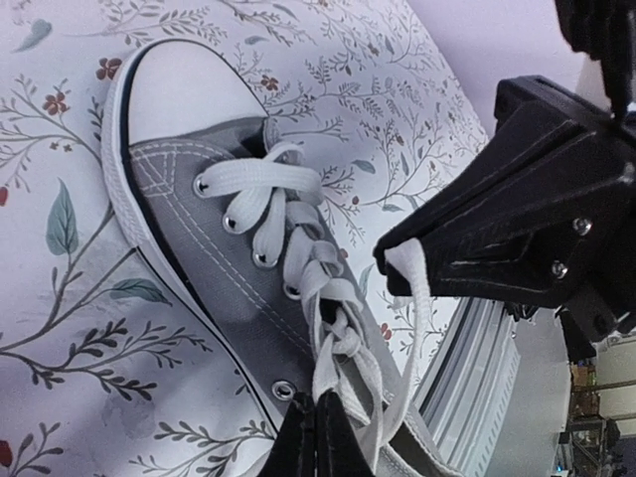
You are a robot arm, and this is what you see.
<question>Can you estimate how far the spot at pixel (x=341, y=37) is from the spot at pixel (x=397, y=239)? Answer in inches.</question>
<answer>10.8</answer>
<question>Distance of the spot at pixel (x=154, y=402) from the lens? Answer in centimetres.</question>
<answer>11.8</answer>
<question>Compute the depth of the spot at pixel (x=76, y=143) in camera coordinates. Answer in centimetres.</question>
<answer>12.1</answer>
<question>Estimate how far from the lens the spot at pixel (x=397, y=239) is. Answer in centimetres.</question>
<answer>9.3</answer>
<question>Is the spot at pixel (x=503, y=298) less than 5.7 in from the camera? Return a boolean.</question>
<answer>True</answer>
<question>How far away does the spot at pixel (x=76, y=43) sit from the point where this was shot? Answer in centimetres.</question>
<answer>12.7</answer>
